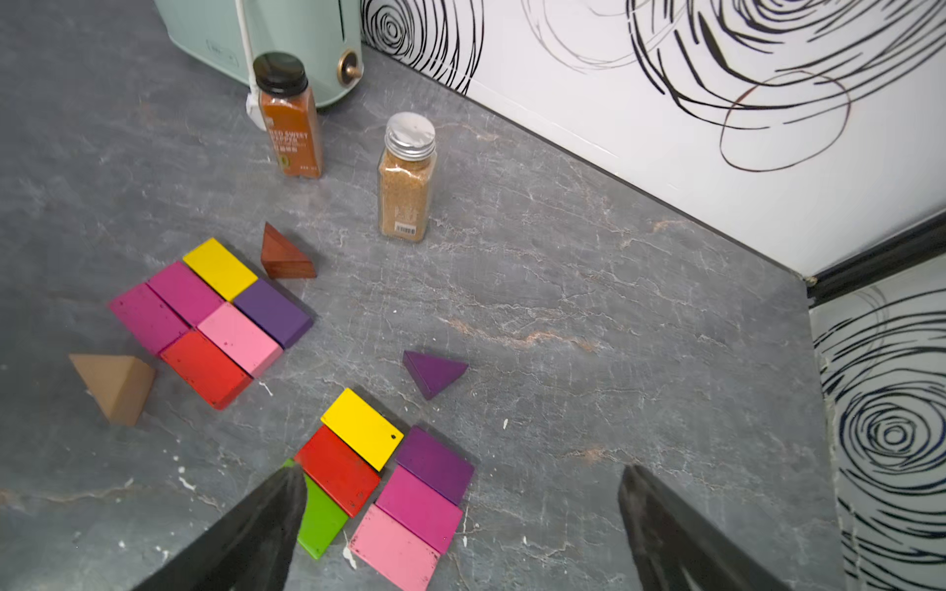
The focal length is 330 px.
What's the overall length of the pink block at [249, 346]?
Lengthwise, the pink block at [249, 346] comes in at around 0.064 m.
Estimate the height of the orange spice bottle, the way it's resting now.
In this pose, the height of the orange spice bottle is 0.106 m.
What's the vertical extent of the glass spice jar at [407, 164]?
In this pose, the height of the glass spice jar at [407, 164] is 0.115 m.
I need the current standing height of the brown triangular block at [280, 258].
The brown triangular block at [280, 258] rises 0.030 m from the counter.
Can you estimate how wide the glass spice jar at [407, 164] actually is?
In reality, the glass spice jar at [407, 164] is 0.047 m wide.
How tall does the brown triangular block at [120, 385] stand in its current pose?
As it sits, the brown triangular block at [120, 385] is 0.030 m tall.
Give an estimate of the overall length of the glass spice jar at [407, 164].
At its longest, the glass spice jar at [407, 164] measures roughly 0.114 m.
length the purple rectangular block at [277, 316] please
Based on the photo, the length of the purple rectangular block at [277, 316] is estimated at 0.064 m.
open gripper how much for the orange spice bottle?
A gripper closing on the orange spice bottle needs an opening of about 0.048 m.
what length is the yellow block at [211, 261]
Measured end to end, the yellow block at [211, 261] is approximately 0.059 m.
